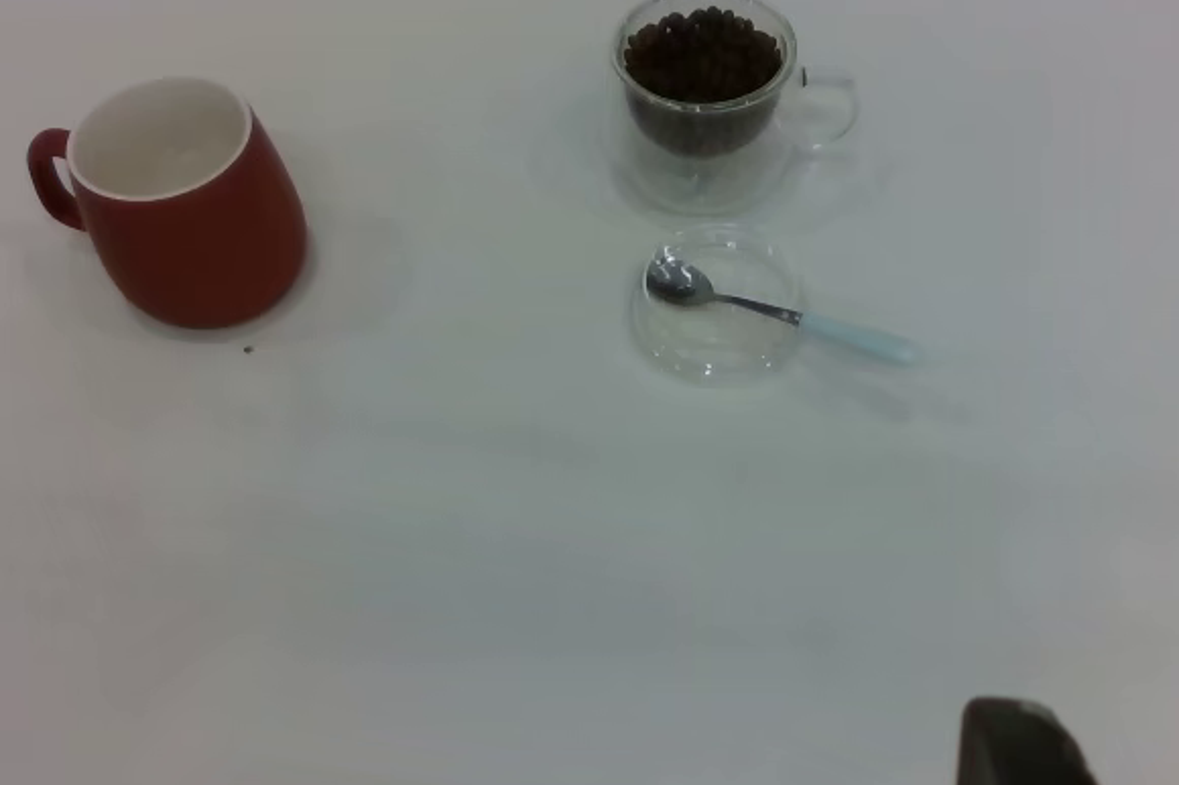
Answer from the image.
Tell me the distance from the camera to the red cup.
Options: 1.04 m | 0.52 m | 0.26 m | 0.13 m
0.52 m

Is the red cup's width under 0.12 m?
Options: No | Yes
Yes

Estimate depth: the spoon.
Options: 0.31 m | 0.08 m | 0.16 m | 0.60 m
0.60 m

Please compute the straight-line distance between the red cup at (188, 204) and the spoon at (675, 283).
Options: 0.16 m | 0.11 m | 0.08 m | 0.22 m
0.22 m

